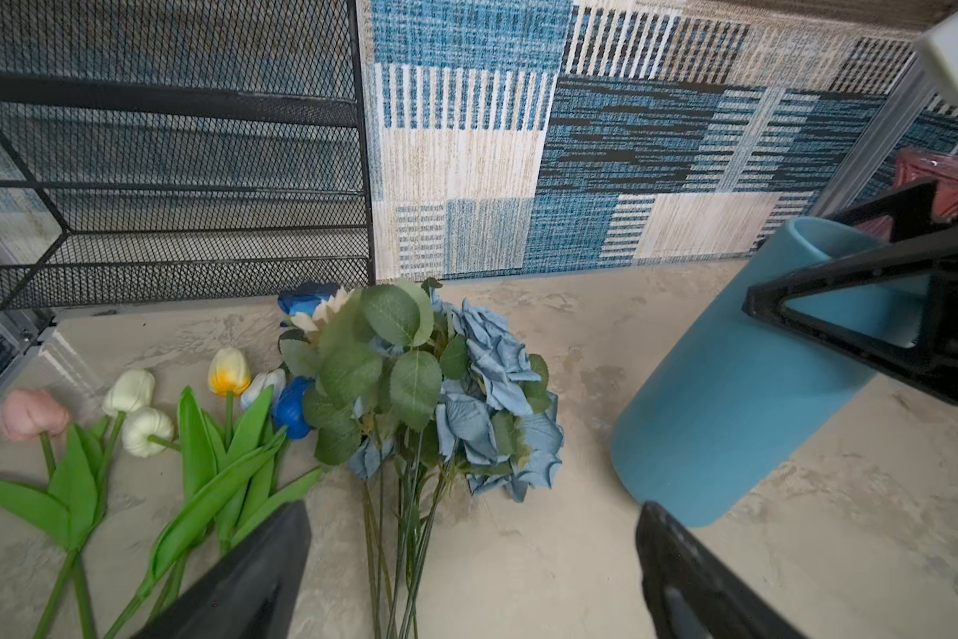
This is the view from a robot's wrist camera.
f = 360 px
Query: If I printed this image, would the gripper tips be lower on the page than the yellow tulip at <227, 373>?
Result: Yes.
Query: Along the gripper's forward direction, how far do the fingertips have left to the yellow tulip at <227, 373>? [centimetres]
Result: Close to 21.5 cm.
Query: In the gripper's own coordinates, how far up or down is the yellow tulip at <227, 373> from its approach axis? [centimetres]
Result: It's 10.6 cm down.
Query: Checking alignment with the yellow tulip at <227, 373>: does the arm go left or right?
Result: For the yellow tulip at <227, 373>, it's left.
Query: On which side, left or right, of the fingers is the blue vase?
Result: Confirmed: right.
